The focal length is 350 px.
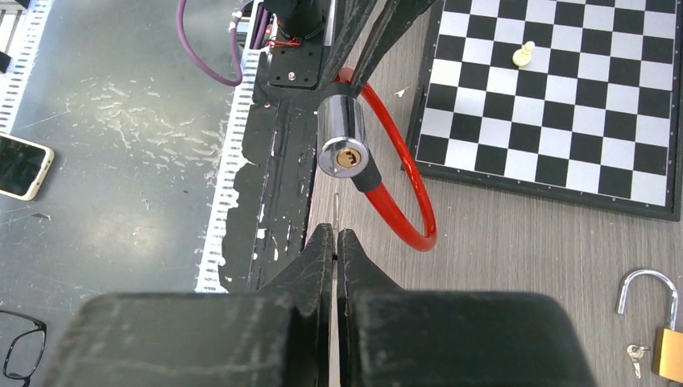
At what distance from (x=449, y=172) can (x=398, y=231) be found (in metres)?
0.21

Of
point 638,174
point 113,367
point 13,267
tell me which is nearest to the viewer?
point 113,367

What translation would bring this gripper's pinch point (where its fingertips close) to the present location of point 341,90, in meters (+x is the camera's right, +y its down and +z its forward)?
(0.002, -0.073, 0.039)

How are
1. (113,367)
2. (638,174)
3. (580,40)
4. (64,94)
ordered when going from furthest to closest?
(64,94)
(580,40)
(638,174)
(113,367)

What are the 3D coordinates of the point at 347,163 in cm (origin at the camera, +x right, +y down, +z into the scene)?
(0.2, -1.5, 16.4)

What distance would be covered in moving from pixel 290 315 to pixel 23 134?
67.0 centimetres

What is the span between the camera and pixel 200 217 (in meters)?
0.46

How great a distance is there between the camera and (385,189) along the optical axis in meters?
0.21

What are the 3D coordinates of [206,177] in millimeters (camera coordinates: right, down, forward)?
(-185, -23, 470)

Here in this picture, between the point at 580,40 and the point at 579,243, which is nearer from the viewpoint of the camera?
the point at 579,243

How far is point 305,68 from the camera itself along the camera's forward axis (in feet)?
1.58

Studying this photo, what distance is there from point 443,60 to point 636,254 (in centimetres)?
32.9

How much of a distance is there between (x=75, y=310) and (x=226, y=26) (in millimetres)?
443

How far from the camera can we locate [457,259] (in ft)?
1.38

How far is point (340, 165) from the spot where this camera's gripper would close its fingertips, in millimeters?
34

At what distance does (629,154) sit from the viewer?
0.41 metres

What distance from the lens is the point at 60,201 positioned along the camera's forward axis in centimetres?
48.3

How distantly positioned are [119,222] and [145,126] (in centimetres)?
13.8

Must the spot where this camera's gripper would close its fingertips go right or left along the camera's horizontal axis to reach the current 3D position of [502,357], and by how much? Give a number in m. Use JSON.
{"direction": "right", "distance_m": 0.017}

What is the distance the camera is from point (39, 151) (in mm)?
489

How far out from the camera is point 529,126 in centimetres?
42.4

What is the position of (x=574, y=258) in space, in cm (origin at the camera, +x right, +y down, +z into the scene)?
(27.4, 7.6, 40.9)

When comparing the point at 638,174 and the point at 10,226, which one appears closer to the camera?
the point at 638,174

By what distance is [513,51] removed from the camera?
44.5 centimetres

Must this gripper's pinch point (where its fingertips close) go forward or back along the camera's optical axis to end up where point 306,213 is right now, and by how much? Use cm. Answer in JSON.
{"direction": "forward", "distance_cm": 30.2}

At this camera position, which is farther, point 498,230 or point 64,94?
point 64,94

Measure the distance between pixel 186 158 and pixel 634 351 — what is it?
1.943 feet
